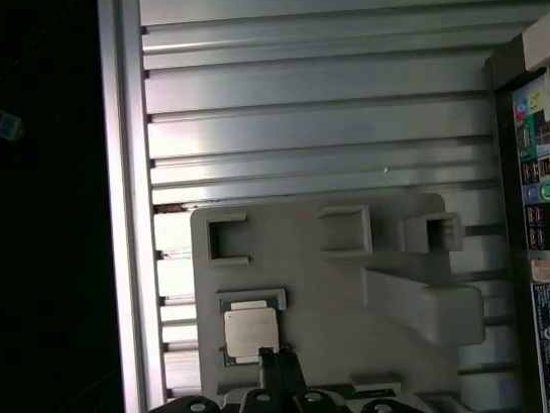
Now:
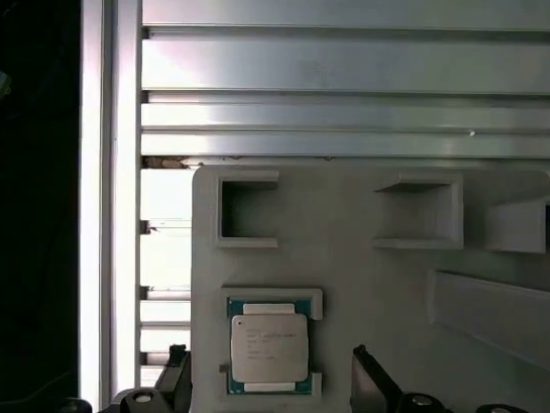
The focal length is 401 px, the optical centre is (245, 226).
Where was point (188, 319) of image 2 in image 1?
[194, 317]
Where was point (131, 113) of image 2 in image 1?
[144, 176]
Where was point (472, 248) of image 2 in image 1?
[393, 250]
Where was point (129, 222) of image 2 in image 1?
[148, 252]
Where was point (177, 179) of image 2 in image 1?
[179, 219]
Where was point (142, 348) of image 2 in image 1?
[164, 340]
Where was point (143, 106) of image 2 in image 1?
[152, 170]
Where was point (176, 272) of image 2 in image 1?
[183, 284]
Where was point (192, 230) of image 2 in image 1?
[192, 256]
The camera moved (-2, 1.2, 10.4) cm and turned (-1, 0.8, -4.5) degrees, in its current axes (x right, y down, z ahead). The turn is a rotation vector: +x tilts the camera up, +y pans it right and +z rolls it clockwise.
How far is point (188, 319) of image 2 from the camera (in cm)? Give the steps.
In image 1: (194, 317)
Lens distortion: small
Without the rotation = (194, 317) rotated by (1, -0.8, 4.5) degrees = (182, 305)
Parallax in y = 305 - 319 = -14 px
Pixels from centre = 305 - 226 = 79 px
Depth = (focal length × move down - pixels from centre × move ahead) / parallax = (401 × 1.2 - 79 × 10.4) / (-14) = (481.2 - 821.6) / (-14) = -340.4 / (-14) = 24.3 cm
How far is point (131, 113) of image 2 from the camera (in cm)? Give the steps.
In image 1: (144, 176)
Lens distortion: small
Without the rotation = (144, 176) rotated by (1, -0.8, 4.5) degrees = (142, 161)
Parallax in y = 161 - 113 = 48 px
Pixels from centre = 161 - 226 = -65 px
Depth = (focal length × move down - pixels from centre × move ahead) / parallax = (401 × 1.2 - (-65) × 10.4) / 48 = (481.2 - (-676)) / 48 = 1157.2 / 48 = 24.1 cm
